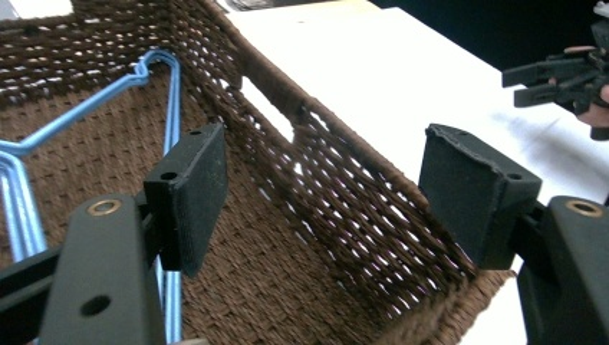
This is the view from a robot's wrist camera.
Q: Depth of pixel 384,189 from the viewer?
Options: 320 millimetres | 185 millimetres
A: 185 millimetres
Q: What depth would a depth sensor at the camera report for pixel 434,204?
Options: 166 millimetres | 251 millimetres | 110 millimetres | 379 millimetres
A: 110 millimetres
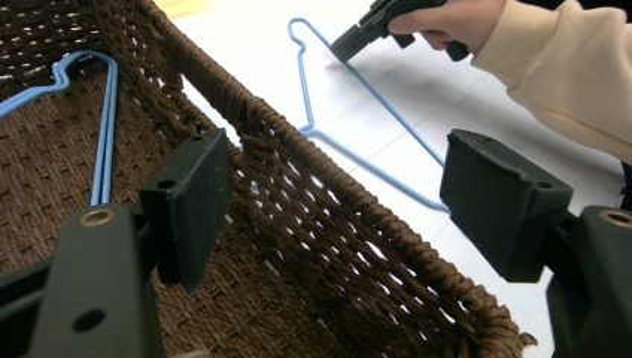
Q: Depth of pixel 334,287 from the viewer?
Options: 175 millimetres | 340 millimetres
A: 175 millimetres
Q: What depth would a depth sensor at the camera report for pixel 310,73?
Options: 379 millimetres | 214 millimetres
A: 379 millimetres
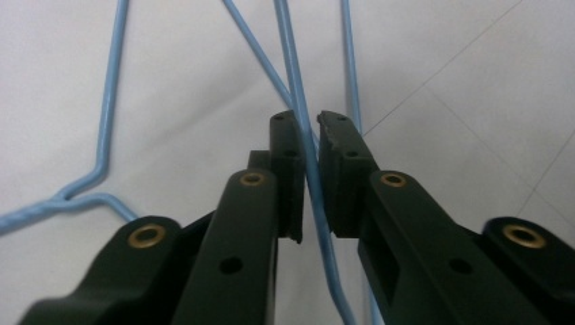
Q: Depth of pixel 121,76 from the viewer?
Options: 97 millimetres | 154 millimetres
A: 154 millimetres
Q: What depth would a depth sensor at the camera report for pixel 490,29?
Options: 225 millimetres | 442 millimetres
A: 225 millimetres
